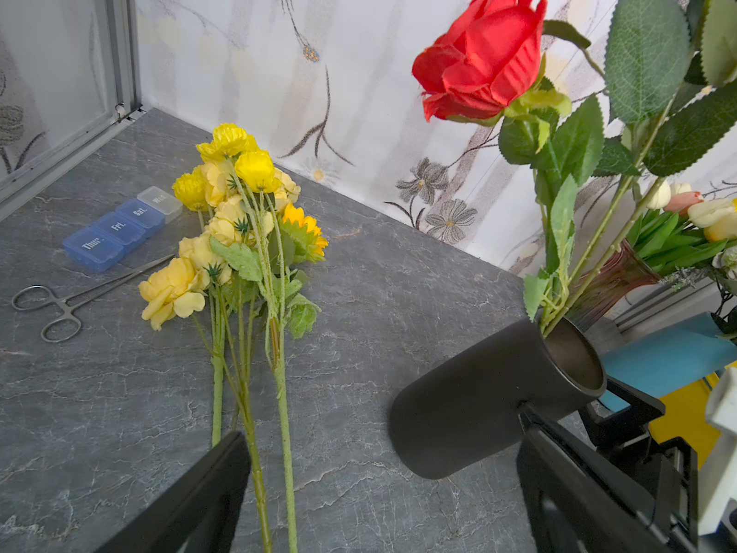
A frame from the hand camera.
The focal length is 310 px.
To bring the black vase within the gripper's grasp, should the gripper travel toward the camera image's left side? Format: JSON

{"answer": "no"}

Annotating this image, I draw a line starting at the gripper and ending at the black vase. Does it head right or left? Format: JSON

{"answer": "right"}

